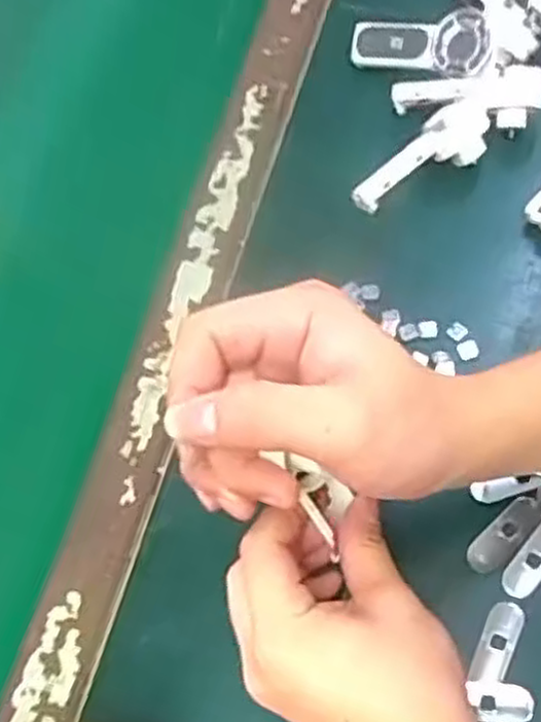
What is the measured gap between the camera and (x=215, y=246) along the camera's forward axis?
51.8cm

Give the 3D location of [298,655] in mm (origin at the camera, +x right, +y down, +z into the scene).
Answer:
(11, 121, 303)

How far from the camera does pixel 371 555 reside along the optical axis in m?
0.343

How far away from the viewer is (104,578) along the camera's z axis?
42.1cm

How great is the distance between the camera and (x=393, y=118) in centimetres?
53.5

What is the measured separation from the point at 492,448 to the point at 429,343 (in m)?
0.141

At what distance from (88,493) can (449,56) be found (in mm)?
348

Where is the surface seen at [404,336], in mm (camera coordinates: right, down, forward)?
(80, -12, 463)

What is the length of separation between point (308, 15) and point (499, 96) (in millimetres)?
155

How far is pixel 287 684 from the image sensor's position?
301 mm

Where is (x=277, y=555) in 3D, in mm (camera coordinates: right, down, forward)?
(3, 84, 327)

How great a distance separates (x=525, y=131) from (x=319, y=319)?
284mm

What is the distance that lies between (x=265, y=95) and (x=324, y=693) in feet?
1.332

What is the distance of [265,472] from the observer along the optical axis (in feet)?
1.038

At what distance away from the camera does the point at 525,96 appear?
50.2 centimetres

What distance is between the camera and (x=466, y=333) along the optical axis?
1.499ft

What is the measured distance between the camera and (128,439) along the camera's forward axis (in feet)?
1.514

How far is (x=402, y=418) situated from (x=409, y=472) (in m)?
0.022
